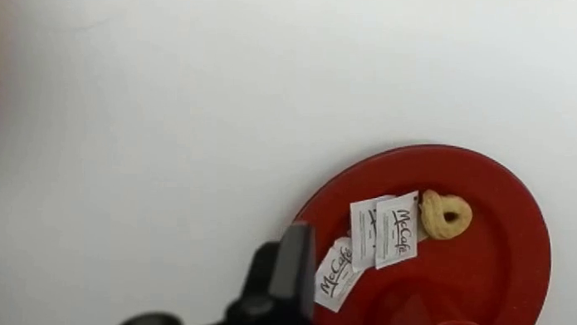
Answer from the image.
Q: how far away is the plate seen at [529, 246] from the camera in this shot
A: 53.8 centimeters.
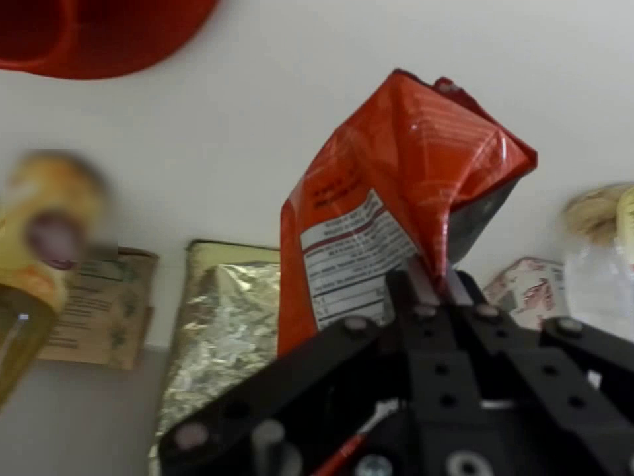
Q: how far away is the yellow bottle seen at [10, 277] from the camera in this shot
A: 35.8 centimeters.
